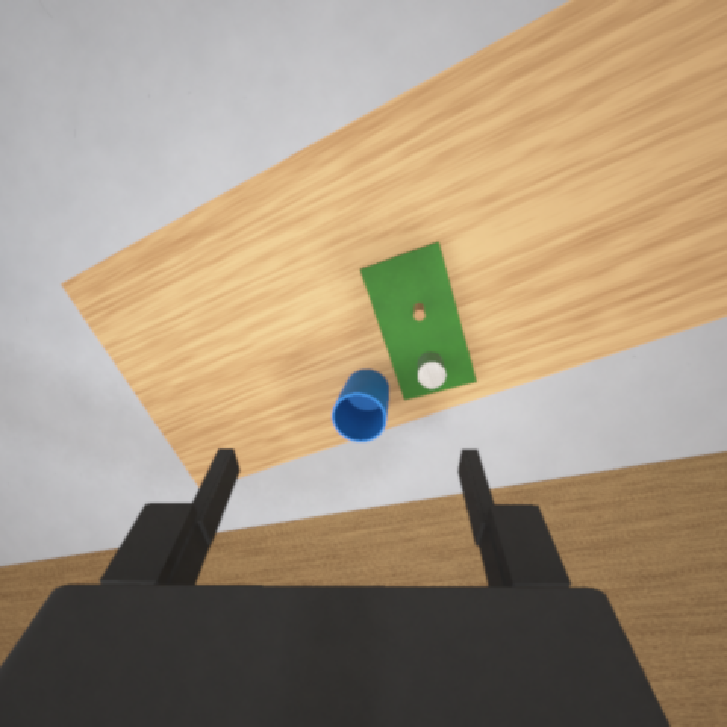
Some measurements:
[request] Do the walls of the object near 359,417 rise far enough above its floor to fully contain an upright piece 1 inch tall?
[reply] yep
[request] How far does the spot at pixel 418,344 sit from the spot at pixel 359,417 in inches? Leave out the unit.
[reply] 3
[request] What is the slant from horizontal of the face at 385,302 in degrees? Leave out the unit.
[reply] 0
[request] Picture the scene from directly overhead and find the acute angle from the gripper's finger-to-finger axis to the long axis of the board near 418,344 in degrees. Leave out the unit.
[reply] 71
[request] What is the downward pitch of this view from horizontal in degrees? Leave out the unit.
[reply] 69
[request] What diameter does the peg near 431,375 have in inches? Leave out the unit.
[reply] 1
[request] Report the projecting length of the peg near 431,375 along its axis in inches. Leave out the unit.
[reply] 1
